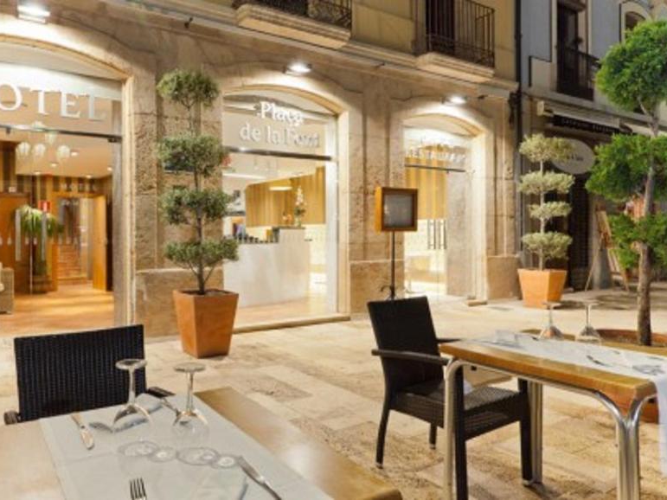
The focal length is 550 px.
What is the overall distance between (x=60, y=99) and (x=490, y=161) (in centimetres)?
700

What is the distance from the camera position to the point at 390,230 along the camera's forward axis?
7515 mm

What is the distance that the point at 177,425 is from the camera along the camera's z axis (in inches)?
57.6

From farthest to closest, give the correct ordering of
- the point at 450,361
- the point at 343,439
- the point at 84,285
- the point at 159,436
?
1. the point at 84,285
2. the point at 343,439
3. the point at 450,361
4. the point at 159,436

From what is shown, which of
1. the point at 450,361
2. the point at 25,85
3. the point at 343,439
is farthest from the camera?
the point at 25,85

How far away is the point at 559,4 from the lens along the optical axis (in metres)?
11.4

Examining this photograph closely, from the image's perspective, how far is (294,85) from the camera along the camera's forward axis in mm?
7318

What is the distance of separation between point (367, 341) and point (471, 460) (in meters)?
3.29

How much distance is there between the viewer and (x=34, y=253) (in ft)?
33.1

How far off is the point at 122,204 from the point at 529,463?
4969 millimetres

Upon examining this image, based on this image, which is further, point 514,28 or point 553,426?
point 514,28

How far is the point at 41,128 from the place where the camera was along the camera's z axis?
216 inches

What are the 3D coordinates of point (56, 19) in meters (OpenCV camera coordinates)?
(-2.80, -2.33, 5.45)

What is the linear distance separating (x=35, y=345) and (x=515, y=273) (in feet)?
30.2

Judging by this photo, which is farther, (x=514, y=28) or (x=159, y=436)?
(x=514, y=28)

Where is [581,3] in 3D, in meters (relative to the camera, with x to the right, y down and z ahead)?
(5.05, -5.02, 11.64)

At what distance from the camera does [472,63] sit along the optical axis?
8910mm

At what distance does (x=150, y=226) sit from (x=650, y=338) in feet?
15.8

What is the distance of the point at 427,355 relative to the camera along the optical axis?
2508 millimetres

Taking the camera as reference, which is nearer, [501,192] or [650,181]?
[650,181]

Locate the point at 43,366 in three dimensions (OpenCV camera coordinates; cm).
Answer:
(-107, 43, 200)

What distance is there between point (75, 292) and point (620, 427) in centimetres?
1040

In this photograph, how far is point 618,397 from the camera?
77.3 inches
